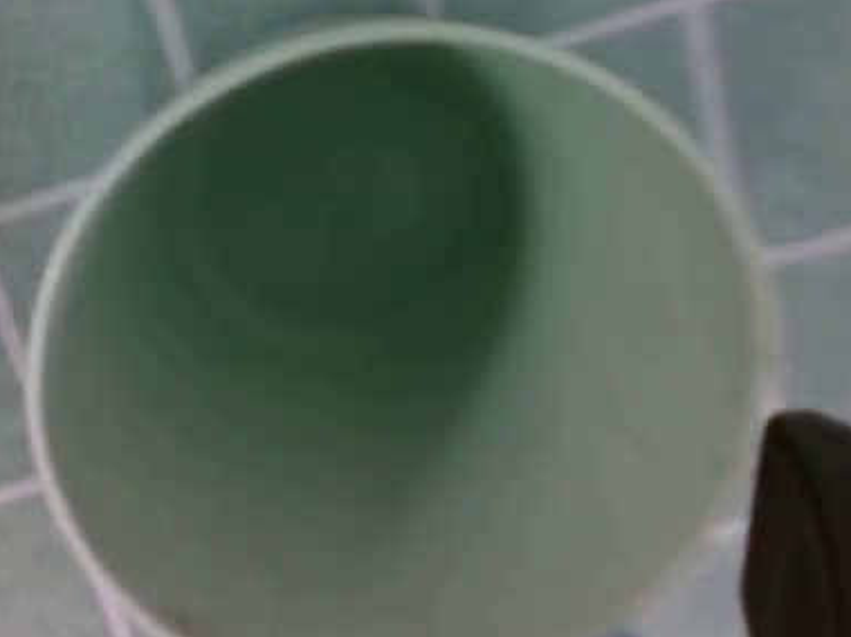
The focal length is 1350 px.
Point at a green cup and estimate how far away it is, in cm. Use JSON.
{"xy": [400, 362], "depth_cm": 21.2}
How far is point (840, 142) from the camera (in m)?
0.219
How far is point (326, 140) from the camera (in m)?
0.213
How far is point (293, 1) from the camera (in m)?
0.206
